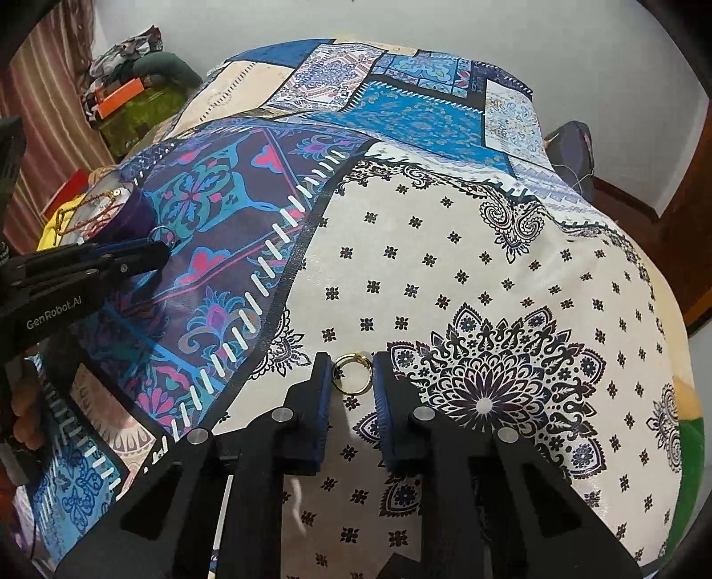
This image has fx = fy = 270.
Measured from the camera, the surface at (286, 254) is one hundred forty-three millimetres away.
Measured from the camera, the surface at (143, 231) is one hundred sixty-four millimetres away.
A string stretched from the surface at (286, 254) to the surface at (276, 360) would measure fifty-six millimetres.
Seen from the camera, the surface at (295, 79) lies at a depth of four hundred thirty-six millimetres.
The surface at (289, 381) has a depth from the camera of one hundred twenty millimetres.
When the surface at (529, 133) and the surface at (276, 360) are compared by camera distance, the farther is the surface at (529, 133).
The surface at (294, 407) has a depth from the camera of eighty-four millimetres.
